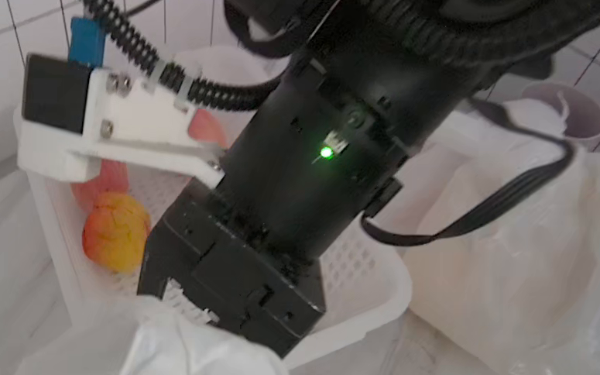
the depth at the point at (520,1)?
Roughly 16.8 cm from the viewpoint.

how far away is the point at (487,35) from the point at (194,215)
The distance is about 10.3 cm.

Give the depth of the point at (487,35) relative to the camera.
17.4 cm, roughly.

Give the depth of the point at (461,70) relative to the camera.
19.7 cm.

How far from the camera would you say the point at (338,221) is?
That's 21.0 cm.

